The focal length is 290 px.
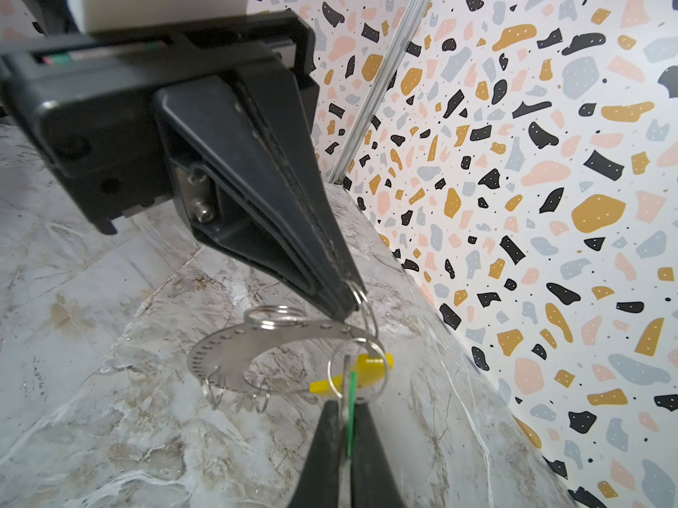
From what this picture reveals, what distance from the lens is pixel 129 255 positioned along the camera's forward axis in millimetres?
399

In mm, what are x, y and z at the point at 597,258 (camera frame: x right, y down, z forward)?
(426, 6, 460)

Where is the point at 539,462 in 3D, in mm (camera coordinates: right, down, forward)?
(338, 329, 477)

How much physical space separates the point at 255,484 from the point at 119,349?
19.7cm

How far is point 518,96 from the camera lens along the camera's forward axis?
1.784ft

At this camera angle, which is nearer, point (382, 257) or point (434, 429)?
point (434, 429)

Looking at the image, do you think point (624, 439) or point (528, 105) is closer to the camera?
point (624, 439)

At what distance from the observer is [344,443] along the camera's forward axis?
0.08 metres

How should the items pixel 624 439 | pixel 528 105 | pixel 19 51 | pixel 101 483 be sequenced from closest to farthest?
pixel 19 51, pixel 101 483, pixel 624 439, pixel 528 105

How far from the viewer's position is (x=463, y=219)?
631mm

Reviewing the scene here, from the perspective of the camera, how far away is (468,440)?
1.439 ft

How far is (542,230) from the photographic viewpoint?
51.7cm

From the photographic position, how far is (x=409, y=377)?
18.64 inches

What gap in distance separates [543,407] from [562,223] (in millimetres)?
316

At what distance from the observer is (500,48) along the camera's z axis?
568mm

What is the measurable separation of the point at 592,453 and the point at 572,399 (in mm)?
77

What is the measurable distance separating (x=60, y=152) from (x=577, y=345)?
0.65 metres
